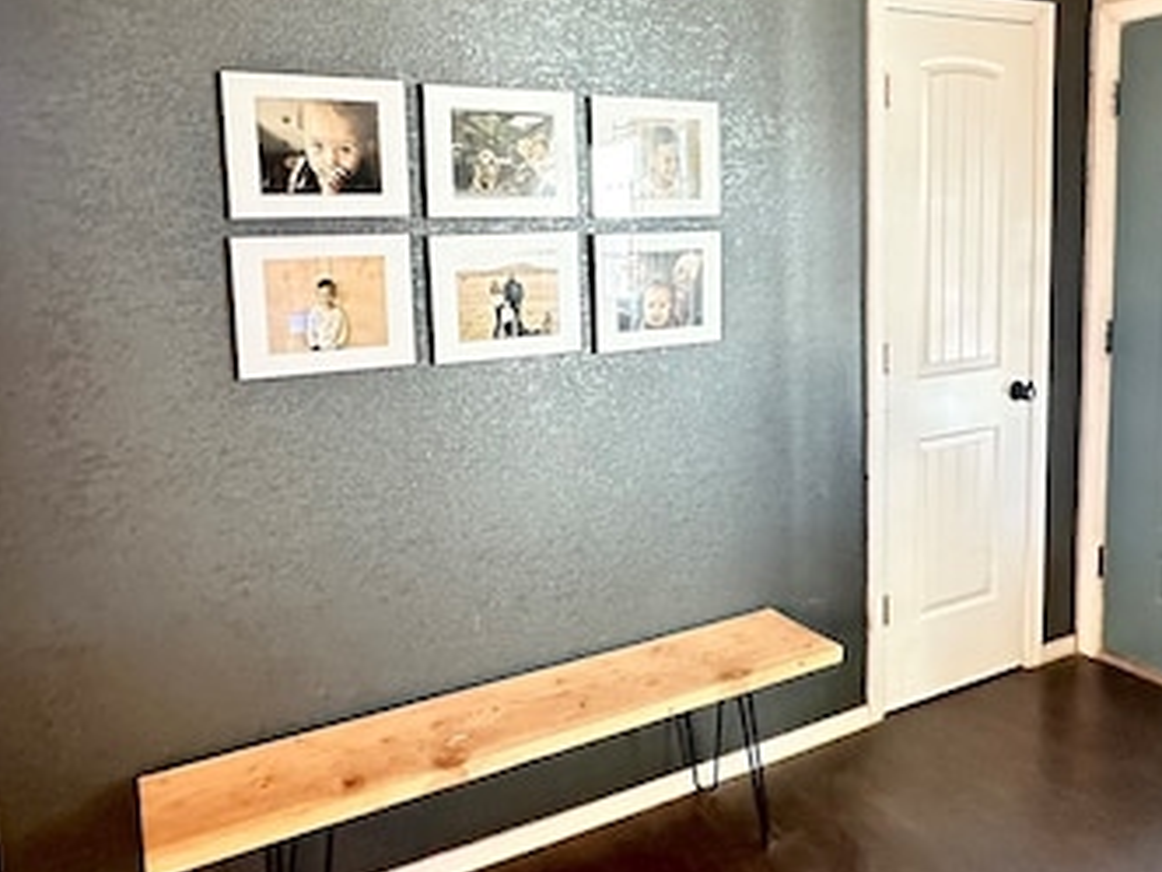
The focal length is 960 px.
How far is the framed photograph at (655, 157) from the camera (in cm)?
234.8
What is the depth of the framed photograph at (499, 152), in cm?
213.5
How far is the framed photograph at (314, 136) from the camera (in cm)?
193.1
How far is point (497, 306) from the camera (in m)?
2.170
